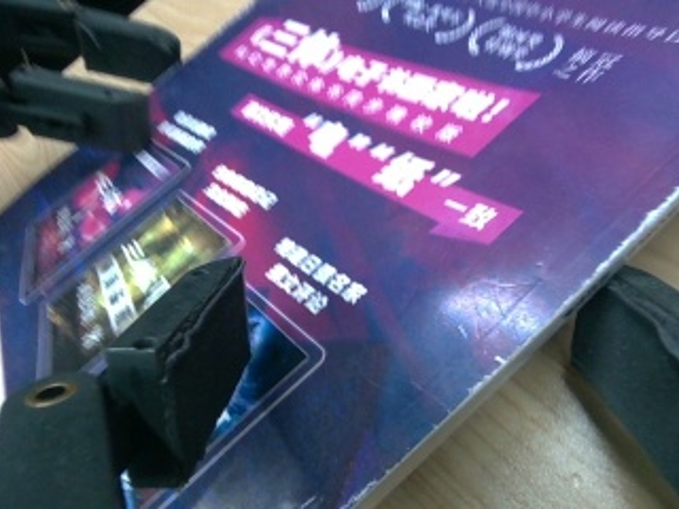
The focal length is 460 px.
[request] Depth ordering question: the spot at pixel (385, 121) in front of the spot at pixel (433, 334) relative to the camera?
[reply] No.
[request] Depth ordering question: the spot at pixel (264, 43) in front of the spot at pixel (658, 158) relative to the camera?
[reply] No.
[request] Depth ordering question: the spot at pixel (58, 300) in front of the spot at pixel (533, 198) relative to the camera?
[reply] No.
[request] Check whether the distance from the camera to the spot at pixel (285, 440) exceeds 20 cm.
[reply] No.
[request] What is the true 3D distance from the spot at pixel (264, 43) to the spot at pixel (433, 334)? Use a full sentence.
[reply] The estimated distance from the spot at pixel (433, 334) to the spot at pixel (264, 43) is 15.0 cm.
